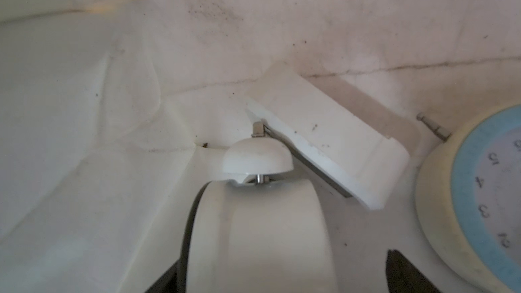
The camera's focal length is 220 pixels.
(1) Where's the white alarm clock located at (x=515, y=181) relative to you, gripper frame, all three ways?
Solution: Right by 0.096 m, then up by 0.029 m, then forward by 0.015 m.
